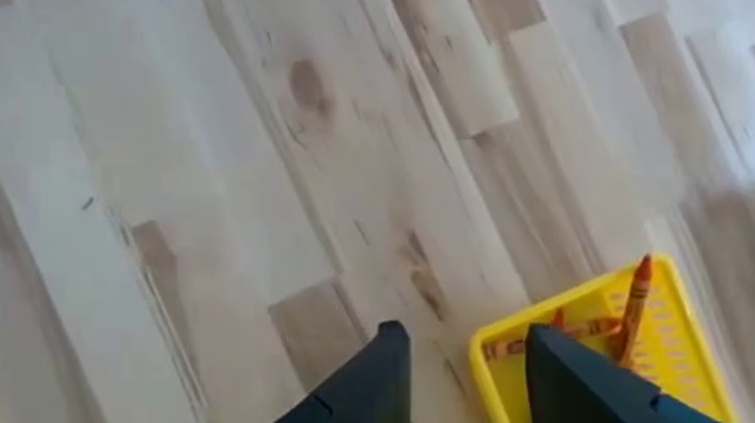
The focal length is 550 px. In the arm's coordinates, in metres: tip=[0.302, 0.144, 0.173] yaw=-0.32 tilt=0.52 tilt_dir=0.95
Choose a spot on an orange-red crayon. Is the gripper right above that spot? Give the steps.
Orange-red crayon: at (641, 277)
Where the gripper would land: (387, 332)
Offset right in the picture ≈ 0.116 m
Offset up in the picture ≈ 0.027 m
Picture right, in the arm's axes = (cos(yaw), sin(yaw)) = (cos(-0.32), sin(-0.32)) = (0.949, -0.315)
Picture up, in the arm's axes = (-sin(yaw), cos(yaw)) = (0.315, 0.949)
Move = offset right × picture right + offset up × picture up = 0.116 × (0.949, -0.315) + 0.027 × (0.315, 0.949) = (0.119, -0.011) m
Goal = tip + move = (0.302, 0.144) + (0.119, -0.011) = (0.421, 0.133) m
Distance to move = √(0.119² + (-0.011)²) = 0.120 m
Lined up (within 0.02 m)? 0.120 ≥ 0.02, so no
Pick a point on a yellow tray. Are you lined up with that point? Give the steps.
Yellow tray: at (671, 356)
Where the gripper would land: (387, 332)
Offset right in the picture ≈ 0.146 m
Offset up in the picture ≈ -0.013 m
Picture right, in the arm's axes = (cos(yaw), sin(yaw)) = (cos(-0.32), sin(-0.32)) = (0.949, -0.315)
Picture up, in the arm's axes = (-sin(yaw), cos(yaw)) = (0.315, 0.949)
Move = offset right × picture right + offset up × picture up = 0.146 × (0.949, -0.315) + (-0.013) × (0.315, 0.949) = (0.134, -0.058) m
Goal = tip + move = (0.302, 0.144) + (0.134, -0.058) = (0.436, 0.086) m
Distance to move = √(0.134² + (-0.058)²) = 0.146 m
Lined up (within 0.02 m)? 0.146 ≥ 0.02, so no
